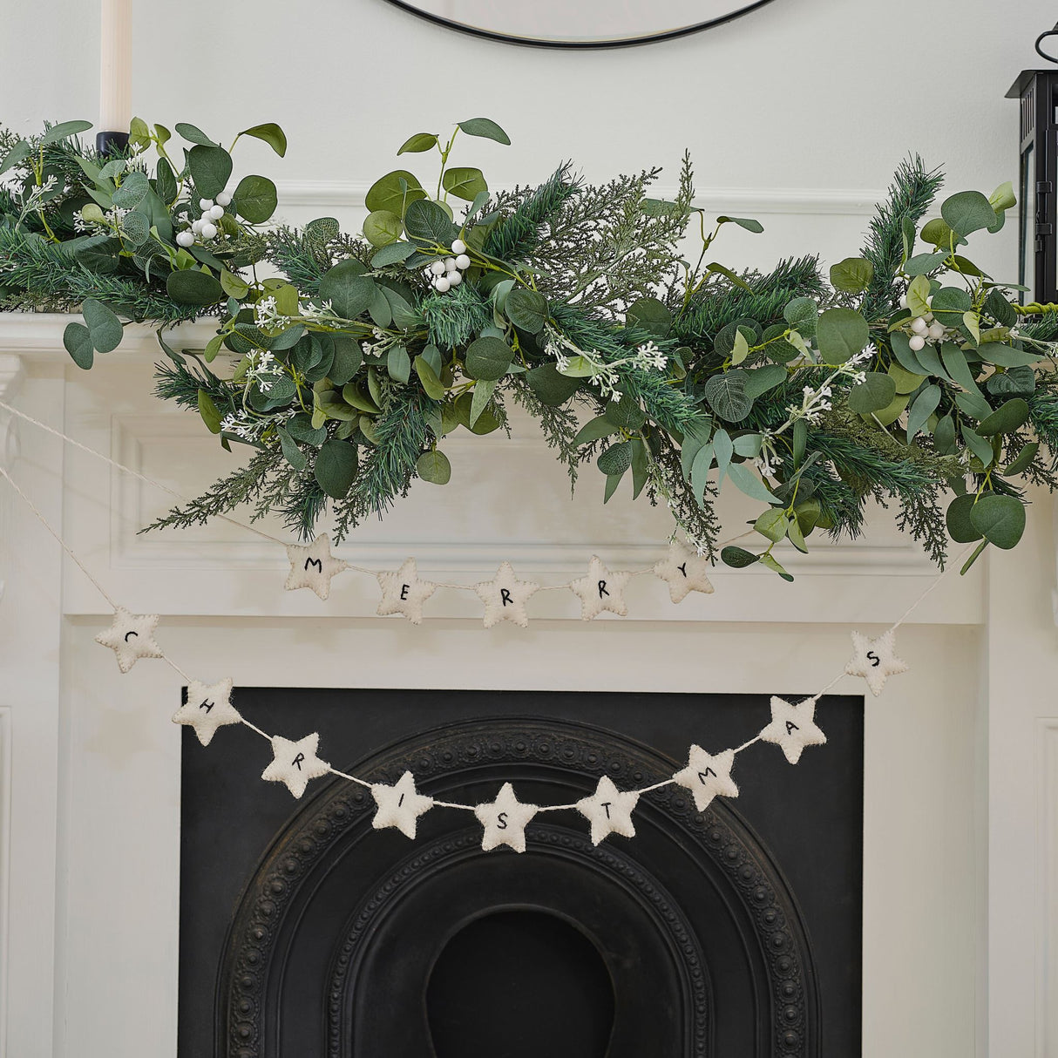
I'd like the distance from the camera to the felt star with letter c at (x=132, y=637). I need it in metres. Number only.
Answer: 1.567
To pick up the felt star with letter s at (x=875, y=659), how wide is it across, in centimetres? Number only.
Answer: 6.5
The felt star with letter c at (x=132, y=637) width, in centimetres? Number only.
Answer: 6.8
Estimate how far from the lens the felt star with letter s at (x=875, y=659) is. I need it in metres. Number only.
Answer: 1.558
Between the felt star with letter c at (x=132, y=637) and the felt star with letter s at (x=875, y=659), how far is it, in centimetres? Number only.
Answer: 82.2
